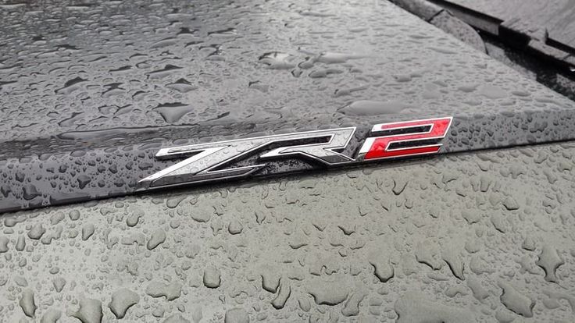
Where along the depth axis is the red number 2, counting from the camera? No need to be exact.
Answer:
Roughly 0.50 meters
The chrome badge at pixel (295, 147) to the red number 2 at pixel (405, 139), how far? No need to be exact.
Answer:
Roughly 0.07 meters
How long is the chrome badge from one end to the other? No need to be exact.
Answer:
Roughly 0.18 meters
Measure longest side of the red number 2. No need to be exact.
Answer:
Roughly 0.05 meters
